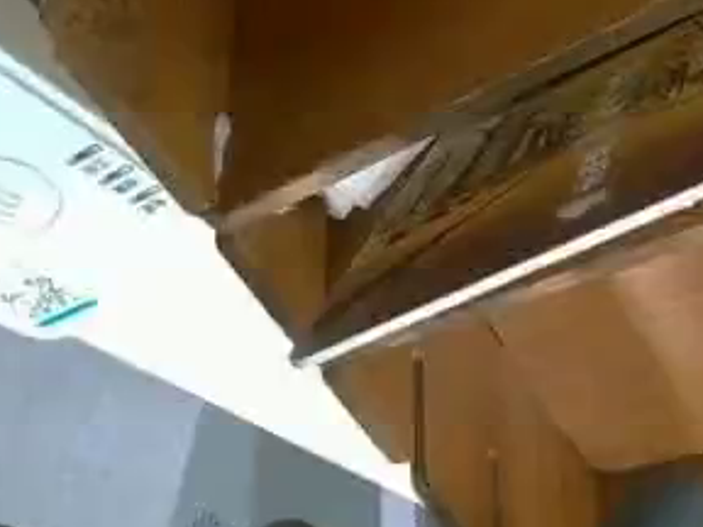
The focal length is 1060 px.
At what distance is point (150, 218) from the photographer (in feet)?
0.74

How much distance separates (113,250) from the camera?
9.31 inches

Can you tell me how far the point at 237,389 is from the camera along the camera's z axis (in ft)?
1.16

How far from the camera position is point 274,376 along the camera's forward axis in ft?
1.13

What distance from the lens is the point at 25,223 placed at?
22.7 centimetres

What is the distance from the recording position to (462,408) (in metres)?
0.18

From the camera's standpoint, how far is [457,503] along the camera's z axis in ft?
0.56

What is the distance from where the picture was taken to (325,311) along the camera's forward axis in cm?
14.6
